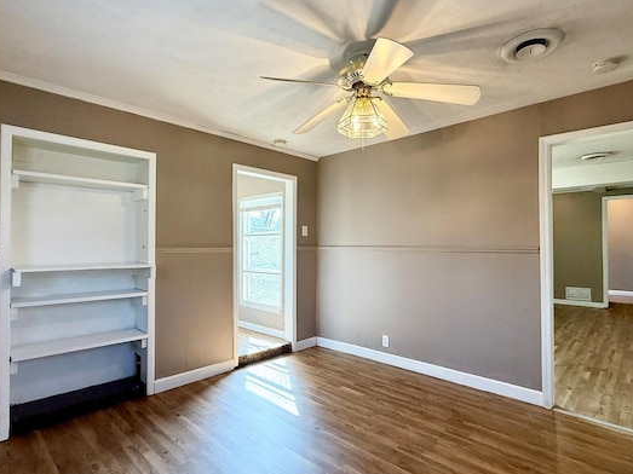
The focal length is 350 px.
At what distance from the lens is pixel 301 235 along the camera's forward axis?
4445mm

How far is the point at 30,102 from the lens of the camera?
8.19 feet

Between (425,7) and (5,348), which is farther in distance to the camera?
(5,348)

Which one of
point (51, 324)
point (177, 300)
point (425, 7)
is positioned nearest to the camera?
point (425, 7)

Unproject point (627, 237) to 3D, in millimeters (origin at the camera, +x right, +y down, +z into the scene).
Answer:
(7723, 18, 8676)

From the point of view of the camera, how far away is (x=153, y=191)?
10.2ft

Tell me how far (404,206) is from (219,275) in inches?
82.5

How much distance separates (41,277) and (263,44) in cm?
244

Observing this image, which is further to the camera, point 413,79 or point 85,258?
point 85,258

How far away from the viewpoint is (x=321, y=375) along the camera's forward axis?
3.50 meters

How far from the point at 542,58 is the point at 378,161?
1.94 metres

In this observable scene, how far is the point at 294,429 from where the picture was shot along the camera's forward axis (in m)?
2.48

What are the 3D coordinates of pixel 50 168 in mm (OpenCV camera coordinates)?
(-2117, -542, 2756)

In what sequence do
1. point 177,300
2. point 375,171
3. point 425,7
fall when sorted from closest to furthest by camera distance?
point 425,7 → point 177,300 → point 375,171

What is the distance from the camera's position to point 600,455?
2.17 metres

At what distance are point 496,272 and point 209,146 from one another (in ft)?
9.83

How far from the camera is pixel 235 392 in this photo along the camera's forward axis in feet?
10.2

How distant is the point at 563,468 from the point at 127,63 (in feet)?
12.0

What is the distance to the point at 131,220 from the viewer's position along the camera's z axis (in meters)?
3.22

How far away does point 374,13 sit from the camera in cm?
175

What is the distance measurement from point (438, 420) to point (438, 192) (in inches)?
80.7

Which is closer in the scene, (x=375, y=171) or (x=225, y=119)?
(x=225, y=119)

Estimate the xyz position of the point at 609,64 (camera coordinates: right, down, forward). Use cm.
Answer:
(189, -111, 227)
